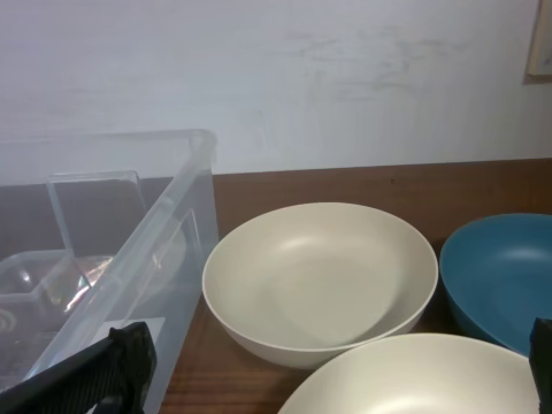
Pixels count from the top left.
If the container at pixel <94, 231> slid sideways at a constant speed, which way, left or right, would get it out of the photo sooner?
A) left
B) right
A
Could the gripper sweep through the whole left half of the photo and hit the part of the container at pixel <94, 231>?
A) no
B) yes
B
